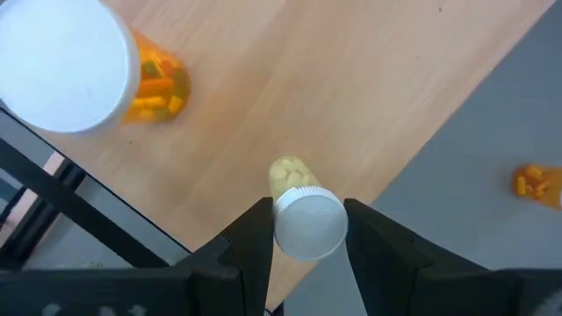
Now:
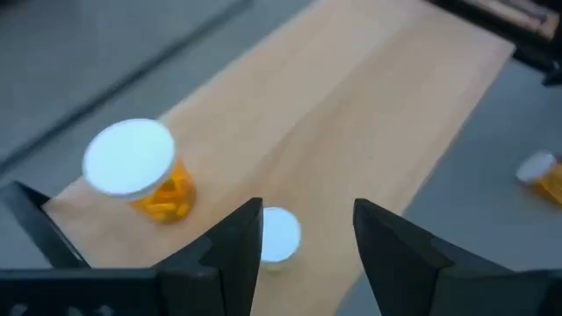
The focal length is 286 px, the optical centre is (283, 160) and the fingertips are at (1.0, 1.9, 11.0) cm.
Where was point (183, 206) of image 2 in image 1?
[174, 100]
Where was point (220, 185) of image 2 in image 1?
[217, 65]
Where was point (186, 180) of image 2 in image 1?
[169, 62]
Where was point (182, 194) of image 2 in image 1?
[170, 83]
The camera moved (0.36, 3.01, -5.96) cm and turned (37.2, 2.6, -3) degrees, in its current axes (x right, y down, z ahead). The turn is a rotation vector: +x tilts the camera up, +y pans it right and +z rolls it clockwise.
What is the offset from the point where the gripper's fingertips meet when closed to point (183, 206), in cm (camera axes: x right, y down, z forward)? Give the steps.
Same point in image 1: (174, 100)
Lens distortion: small
Without the rotation = (174, 100) rotated by (-37.2, -2.6, 3) degrees = (148, 289)
Disparity in y = 289 - 206 = 83 px
Pixels from centre = 289 - 160 = 129 px
Depth = (focal length · move down - pixels from centre · move ahead) / disparity = (286 · 3.01 - 129 · (-5.96)) / 83 = (860.86 - (-768.84)) / 83 = 1629.7 / 83 = 19.6 cm
Right of the camera = (x - centre x) · depth / focal length = (183 - 283) · 19.6 / 286 = -6.9 cm
Down from the camera = (y - centre y) · depth / focal length = (206 - 160) · 19.6 / 286 = 3.2 cm
Offset = (right, down, depth) - fingertips = (-6.9, 3.2, 19.6) - (1.0, 1.9, 11.0) = (-7.9, 1.3, 8.6) cm
Between the fingers? no
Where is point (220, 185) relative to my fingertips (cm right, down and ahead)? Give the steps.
Same point in image 1: (217, 65)
Lens distortion: small
Without the rotation = (217, 65) rotated by (-37.2, -2.6, 3) degrees = (203, 254)
Disparity in y = 254 - 185 = 69 px
Pixels from centre = 254 - 160 = 94 px
Depth = (focal length · move down - pixels from centre · move ahead) / disparity = (286 · 3.01 - 94 · (-5.96)) / 69 = (860.86 - (-560.24)) / 69 = 1421.1 / 69 = 20.6 cm
Right of the camera = (x - centre x) · depth / focal length = (220 - 283) · 20.6 / 286 = -4.5 cm
Down from the camera = (y - centre y) · depth / focal length = (185 - 160) · 20.6 / 286 = 1.8 cm
Offset = (right, down, depth) - fingertips = (-4.5, 1.8, 20.6) - (1.0, 1.9, 11.0) = (-5.5, -0.1, 9.6) cm
Between the fingers? no
